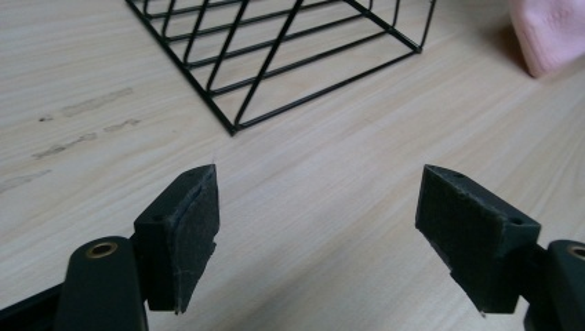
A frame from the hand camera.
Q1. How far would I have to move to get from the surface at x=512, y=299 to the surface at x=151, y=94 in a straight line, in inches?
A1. About 7.9 inches, straight-line.

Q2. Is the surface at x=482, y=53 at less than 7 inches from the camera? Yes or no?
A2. no

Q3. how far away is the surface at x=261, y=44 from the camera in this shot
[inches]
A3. It's 9.2 inches away.

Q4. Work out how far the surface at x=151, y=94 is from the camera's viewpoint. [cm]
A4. Its depth is about 18.8 centimetres.

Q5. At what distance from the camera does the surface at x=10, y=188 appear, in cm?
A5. I'd say 14.2 centimetres.

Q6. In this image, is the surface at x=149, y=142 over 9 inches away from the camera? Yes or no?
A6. no

